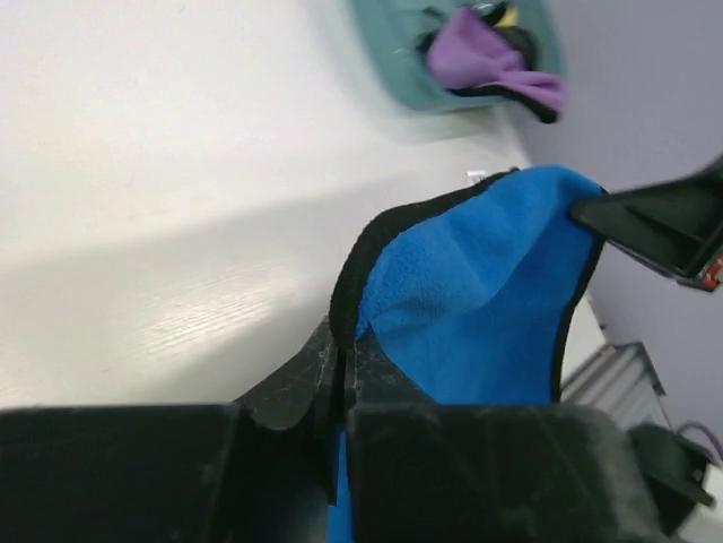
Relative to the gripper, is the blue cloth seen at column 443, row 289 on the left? No.
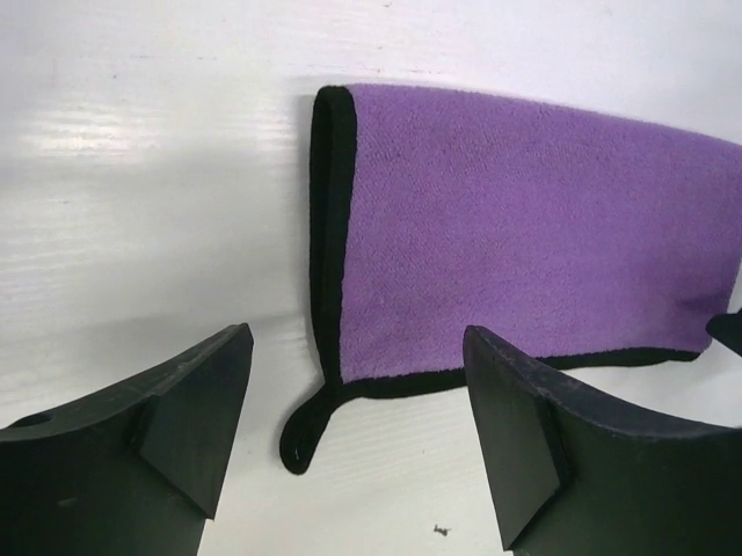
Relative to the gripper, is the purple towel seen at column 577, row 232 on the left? No.
